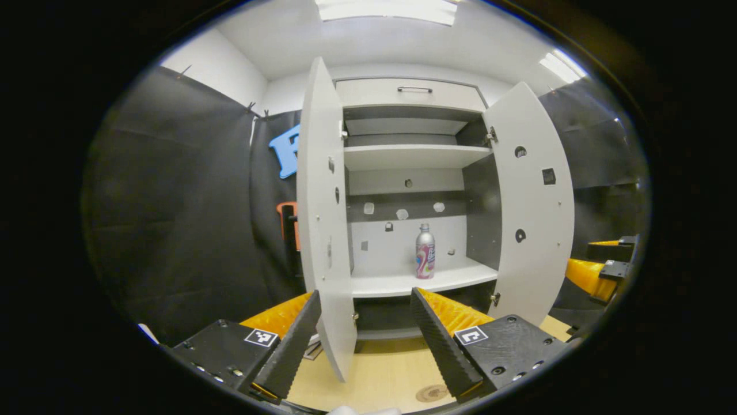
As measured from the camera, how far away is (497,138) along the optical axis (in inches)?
15.85

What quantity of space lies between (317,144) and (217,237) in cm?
74.1

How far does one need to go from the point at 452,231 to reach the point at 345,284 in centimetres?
52.0

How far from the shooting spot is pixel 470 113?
0.449 metres

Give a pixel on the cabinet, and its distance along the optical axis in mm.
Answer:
(411, 91), 439 mm

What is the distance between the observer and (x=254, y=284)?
0.756m

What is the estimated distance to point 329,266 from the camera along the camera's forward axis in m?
0.268

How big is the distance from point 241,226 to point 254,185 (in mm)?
276

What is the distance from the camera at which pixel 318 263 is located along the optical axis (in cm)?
21.8

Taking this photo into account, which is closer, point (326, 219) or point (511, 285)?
point (326, 219)

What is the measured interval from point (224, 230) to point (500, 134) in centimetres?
112.2

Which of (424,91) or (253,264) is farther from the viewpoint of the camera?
(253,264)

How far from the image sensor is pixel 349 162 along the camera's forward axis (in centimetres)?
58.3

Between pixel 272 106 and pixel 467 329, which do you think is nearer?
pixel 467 329

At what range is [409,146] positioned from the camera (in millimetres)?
466

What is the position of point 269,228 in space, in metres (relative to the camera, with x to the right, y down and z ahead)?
(-0.534, 0.115, 0.897)

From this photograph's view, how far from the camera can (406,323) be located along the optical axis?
502 millimetres

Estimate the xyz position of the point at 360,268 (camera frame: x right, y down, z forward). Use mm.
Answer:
(-28, 259, 678)
